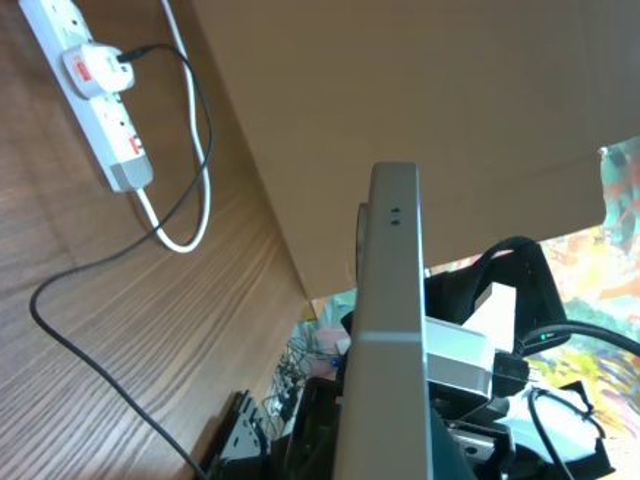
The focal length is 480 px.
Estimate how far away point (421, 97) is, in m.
0.883
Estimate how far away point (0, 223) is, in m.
0.389
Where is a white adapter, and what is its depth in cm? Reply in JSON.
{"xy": [87, 95], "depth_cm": 48.2}
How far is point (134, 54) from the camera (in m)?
0.509
